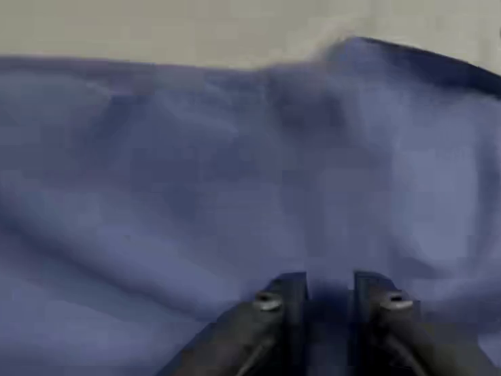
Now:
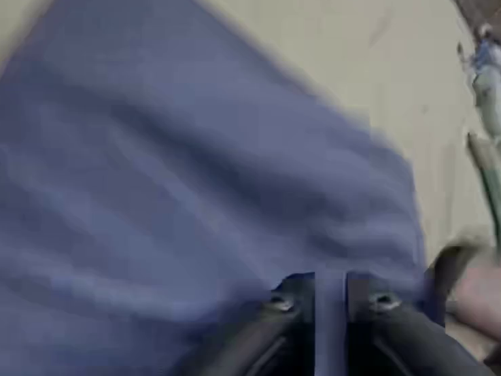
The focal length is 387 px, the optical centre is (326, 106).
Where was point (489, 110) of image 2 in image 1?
out of view
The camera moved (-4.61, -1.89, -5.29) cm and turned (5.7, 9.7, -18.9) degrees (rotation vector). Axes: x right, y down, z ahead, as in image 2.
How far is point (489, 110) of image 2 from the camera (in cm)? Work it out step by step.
Same point in image 1: out of view, so can't triangulate
Estimated depth: about 70.2 cm
